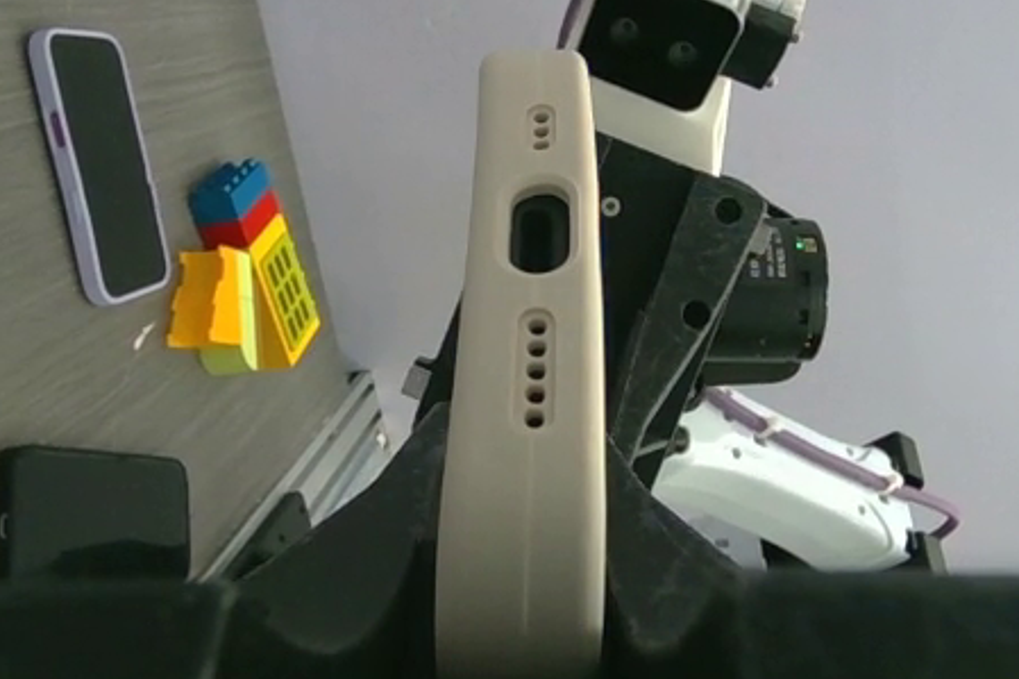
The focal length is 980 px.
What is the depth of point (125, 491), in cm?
53.3
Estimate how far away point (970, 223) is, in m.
0.82
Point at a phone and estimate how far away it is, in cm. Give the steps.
Pixel: (94, 130)
Edge pixels: (69, 30), (131, 298)
Apparent size = √((131 − 69)² + (298 − 30)²) = 275 px
True size ≈ 15.2 cm
Distance = focal length × true size / apparent size = 980 × 15.2 / 275 = 54.2 cm
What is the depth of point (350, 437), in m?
0.88
